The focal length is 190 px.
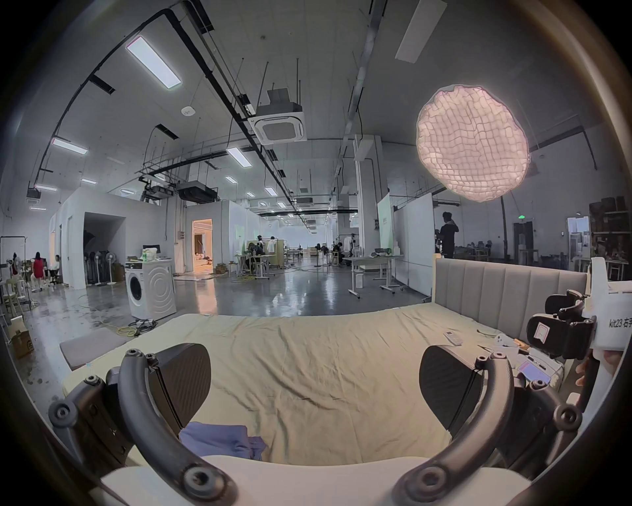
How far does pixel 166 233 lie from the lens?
6.13 metres

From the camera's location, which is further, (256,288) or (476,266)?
(256,288)

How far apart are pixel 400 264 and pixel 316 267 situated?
4.01 m

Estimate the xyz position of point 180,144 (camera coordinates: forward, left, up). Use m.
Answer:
(5.144, 5.229, 4.203)

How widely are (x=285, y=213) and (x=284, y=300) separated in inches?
203.34

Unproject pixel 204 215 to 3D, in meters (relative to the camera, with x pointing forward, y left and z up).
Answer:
(6.885, 4.689, 1.617)

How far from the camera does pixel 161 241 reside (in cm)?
606.7

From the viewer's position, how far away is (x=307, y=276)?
6030 mm

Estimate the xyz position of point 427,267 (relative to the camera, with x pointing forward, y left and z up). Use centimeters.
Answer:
(286.0, -190.7, -22.7)

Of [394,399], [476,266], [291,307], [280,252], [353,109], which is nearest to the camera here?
[394,399]

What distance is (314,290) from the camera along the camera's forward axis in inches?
163.98

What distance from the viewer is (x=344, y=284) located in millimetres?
4660

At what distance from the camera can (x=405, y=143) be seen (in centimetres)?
622.6

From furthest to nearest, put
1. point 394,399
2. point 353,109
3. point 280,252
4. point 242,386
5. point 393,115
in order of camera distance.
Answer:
point 280,252, point 393,115, point 353,109, point 242,386, point 394,399

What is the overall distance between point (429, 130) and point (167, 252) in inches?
340.25

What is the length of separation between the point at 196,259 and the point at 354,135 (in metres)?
8.04

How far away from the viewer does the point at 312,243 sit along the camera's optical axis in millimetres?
8020

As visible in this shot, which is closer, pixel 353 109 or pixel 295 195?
pixel 353 109

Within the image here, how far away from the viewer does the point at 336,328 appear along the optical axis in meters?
1.03

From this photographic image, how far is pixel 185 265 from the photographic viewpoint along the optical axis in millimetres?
6686

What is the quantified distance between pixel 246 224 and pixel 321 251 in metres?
3.48

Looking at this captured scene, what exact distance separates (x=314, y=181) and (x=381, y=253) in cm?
611.8
